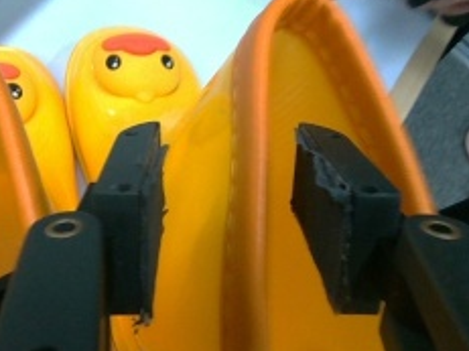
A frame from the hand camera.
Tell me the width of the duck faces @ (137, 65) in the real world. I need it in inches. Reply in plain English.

The estimated width of the duck faces @ (137, 65) is 1.8 in.

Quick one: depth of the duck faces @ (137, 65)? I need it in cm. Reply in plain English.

The camera is separated from the duck faces @ (137, 65) by 23.2 cm.

